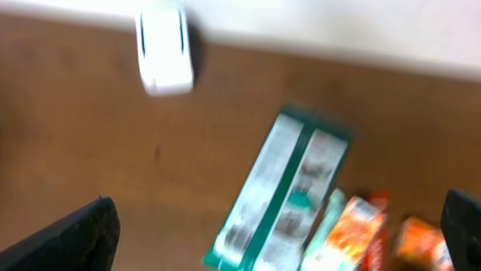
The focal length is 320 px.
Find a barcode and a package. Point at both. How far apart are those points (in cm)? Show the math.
Barcode: at (240, 234), depth ≈ 48.2 cm
Package: at (255, 253), depth ≈ 46.5 cm
Difference across the image ≈ 3.1 cm
Depth difference = 48.2 - 46.5 = 1.7 cm
Total distance = √(difference across the image² + depth difference²) = √(3.1² + 1.7²) = 3.5 cm
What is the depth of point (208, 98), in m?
0.615
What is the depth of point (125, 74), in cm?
63.3
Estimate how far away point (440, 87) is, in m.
0.657
